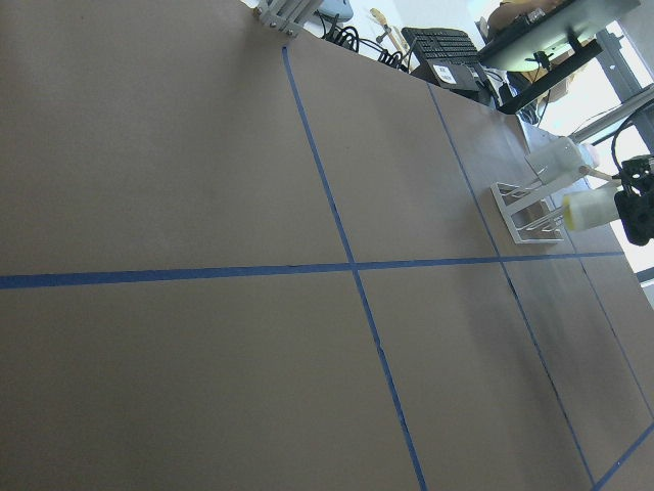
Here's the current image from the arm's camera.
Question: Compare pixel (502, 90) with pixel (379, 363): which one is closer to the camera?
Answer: pixel (379, 363)

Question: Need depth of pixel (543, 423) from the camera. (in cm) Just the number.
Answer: 73.0

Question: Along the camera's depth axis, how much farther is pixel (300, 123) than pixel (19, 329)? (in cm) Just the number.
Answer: 31.3

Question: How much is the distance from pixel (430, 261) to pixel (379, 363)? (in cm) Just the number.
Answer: 21.8

